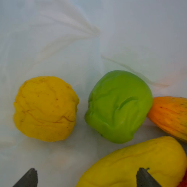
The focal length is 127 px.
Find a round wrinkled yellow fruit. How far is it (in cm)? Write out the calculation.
Location: (45, 108)
Opposite edges: (13, 103), (76, 113)
Apparent span = √((76 − 13)² + (113 − 103)²) = 64 px
Physical span ≈ 6.6 cm
Distance from the camera = focal length × physical span ÷ apparent span = 127 × 6.6 ÷ 64 = 13.1 cm
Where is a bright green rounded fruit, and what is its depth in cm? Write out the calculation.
Location: (118, 106)
Opposite edges: (99, 133), (137, 76)
Apparent span = √((137 − 99)² + (133 − 76)²) = 69 px
Physical span ≈ 7.0 cm
Distance from the camera = focal length × physical span ÷ apparent span = 127 × 7.0 ÷ 69 = 12.9 cm
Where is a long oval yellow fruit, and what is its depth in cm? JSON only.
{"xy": [117, 184], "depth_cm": 11.0}
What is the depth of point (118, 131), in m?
0.121
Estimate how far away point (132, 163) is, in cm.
11.9
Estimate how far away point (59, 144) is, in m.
0.167
